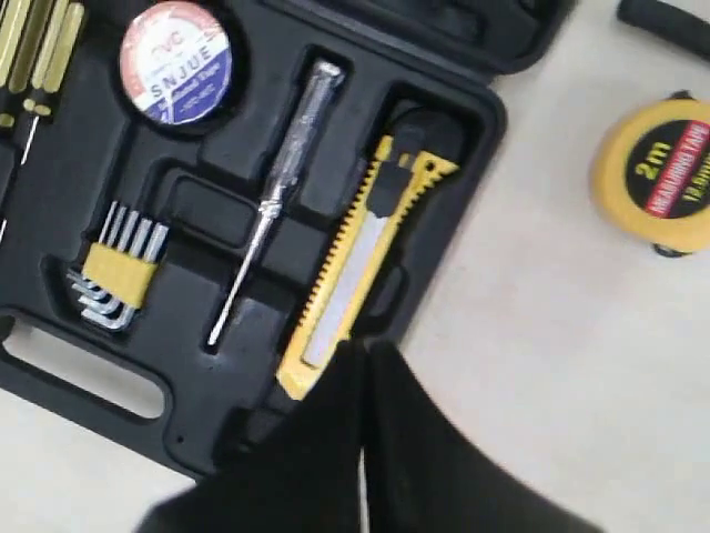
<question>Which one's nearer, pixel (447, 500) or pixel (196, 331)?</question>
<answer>Pixel (447, 500).</answer>
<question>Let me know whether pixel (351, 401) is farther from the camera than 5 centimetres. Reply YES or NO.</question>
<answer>YES.</answer>
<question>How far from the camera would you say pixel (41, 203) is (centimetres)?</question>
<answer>About 25.8 centimetres.</answer>
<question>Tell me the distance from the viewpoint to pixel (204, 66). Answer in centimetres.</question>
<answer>About 23.2 centimetres.</answer>
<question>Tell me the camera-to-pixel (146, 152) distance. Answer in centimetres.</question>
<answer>About 25.7 centimetres.</answer>
